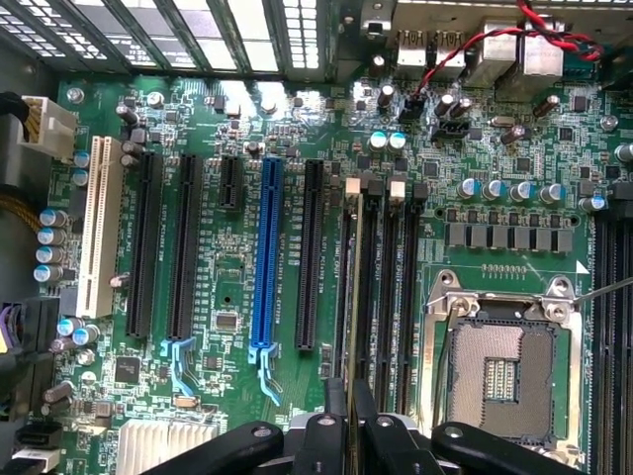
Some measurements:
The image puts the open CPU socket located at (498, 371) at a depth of 19 centimetres.
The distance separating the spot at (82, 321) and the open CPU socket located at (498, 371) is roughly 20 centimetres.
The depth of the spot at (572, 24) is 17 centimetres.
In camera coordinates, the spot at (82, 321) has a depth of 19 centimetres.
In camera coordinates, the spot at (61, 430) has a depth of 19 centimetres.
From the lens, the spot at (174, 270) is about 19 centimetres away.
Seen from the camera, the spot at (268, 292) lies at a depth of 19 centimetres.
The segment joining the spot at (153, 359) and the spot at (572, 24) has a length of 25 centimetres.
